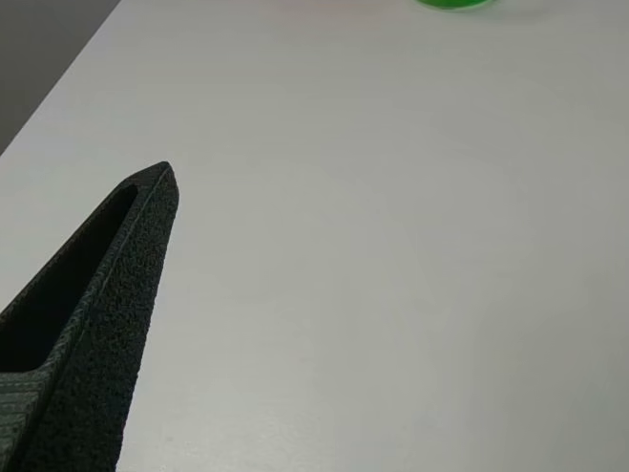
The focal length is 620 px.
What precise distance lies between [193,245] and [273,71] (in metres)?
0.153

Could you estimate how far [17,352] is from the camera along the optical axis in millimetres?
84

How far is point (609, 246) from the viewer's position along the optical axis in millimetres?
276

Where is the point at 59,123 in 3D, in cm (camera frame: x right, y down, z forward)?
(-16.3, -7.3, 41.1)

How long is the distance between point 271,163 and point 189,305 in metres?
0.099

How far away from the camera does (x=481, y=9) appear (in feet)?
1.404

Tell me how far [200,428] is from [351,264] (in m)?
0.098

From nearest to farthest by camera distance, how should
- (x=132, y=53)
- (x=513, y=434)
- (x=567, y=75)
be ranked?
(x=513, y=434), (x=567, y=75), (x=132, y=53)

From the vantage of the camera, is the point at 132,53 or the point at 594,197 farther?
the point at 132,53

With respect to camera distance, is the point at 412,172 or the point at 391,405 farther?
the point at 412,172

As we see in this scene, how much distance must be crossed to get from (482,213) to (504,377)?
0.090m

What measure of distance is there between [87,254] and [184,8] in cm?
44.0

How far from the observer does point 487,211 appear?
0.303 meters

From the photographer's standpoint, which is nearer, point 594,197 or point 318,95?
point 594,197

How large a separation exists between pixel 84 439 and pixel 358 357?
18.4 centimetres

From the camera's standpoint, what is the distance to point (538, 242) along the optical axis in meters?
0.285

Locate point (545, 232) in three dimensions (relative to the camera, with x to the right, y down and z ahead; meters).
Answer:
(0.112, -0.002, 0.289)

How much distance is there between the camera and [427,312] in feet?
0.886

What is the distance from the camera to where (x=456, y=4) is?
43.7cm

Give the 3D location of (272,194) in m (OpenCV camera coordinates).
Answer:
(-0.022, -0.023, 0.335)

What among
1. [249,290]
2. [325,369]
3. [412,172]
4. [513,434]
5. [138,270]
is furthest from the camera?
[412,172]

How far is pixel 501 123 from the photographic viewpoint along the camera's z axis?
346mm

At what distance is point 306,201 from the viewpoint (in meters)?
0.328
